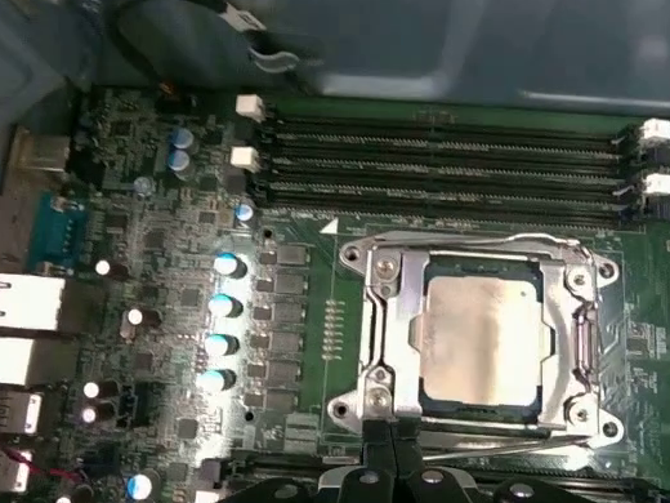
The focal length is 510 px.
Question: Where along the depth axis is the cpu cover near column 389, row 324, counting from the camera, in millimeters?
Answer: About 179 millimeters from the camera.

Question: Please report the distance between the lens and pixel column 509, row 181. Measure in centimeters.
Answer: I'd say 19.0 centimeters.

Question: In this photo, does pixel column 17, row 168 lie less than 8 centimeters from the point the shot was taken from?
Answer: No.

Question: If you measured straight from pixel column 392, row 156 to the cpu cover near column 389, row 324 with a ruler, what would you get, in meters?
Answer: Just about 0.063 meters.

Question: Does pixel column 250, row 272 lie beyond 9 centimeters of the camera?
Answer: Yes.

